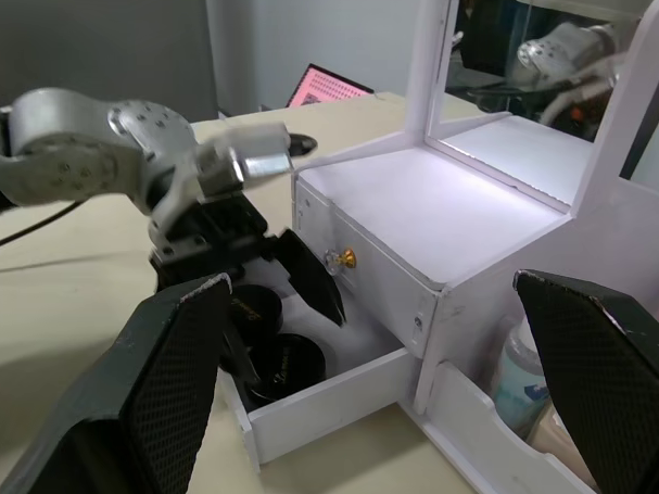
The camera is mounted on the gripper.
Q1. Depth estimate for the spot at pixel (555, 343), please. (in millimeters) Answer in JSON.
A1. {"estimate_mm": 86}

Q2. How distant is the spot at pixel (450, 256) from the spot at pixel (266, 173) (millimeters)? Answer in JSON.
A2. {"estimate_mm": 109}

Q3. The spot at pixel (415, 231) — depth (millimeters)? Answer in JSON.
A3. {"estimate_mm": 256}

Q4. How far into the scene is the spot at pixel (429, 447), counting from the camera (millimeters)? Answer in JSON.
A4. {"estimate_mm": 272}

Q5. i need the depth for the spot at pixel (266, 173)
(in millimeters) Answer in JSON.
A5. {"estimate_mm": 207}

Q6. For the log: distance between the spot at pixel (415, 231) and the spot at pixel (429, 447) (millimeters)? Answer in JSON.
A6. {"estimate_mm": 139}

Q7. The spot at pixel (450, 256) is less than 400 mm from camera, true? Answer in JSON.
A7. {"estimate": true}

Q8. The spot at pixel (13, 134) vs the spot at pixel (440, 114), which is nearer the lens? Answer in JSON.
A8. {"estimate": "spot at pixel (13, 134)"}

